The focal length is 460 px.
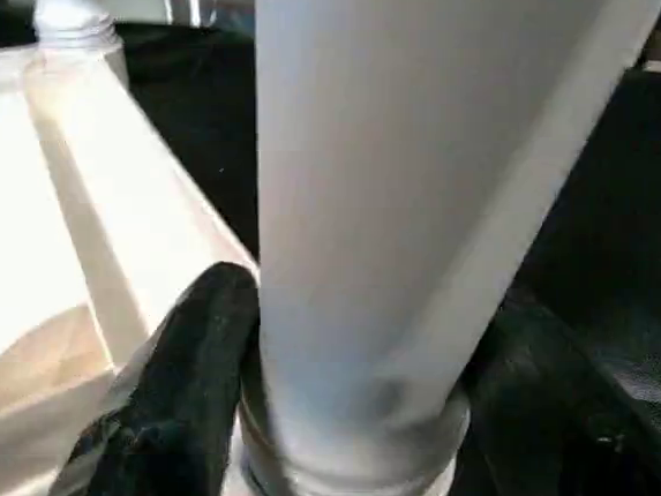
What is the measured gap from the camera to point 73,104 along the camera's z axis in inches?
12.05

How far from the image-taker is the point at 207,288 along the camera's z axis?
0.283 ft

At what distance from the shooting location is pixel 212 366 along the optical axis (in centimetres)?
7.2

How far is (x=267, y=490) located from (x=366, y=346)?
0.053 m

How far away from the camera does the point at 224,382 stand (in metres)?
0.074

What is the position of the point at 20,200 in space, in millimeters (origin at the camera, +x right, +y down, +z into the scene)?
(-181, -28, 260)

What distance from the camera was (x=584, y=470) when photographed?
64mm

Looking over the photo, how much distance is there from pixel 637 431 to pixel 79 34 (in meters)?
0.360

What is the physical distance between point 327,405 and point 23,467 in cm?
11.7

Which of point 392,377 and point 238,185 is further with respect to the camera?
point 238,185

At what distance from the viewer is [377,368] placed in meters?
0.070

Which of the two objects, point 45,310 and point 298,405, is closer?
point 298,405

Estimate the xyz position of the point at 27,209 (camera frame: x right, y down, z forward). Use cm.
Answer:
(-17.5, -2.2, 25.6)

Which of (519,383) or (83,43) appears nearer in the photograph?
(519,383)

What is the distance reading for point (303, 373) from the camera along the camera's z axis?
73 millimetres

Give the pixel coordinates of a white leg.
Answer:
(408, 183)

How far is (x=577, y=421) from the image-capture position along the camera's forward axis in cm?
6.5
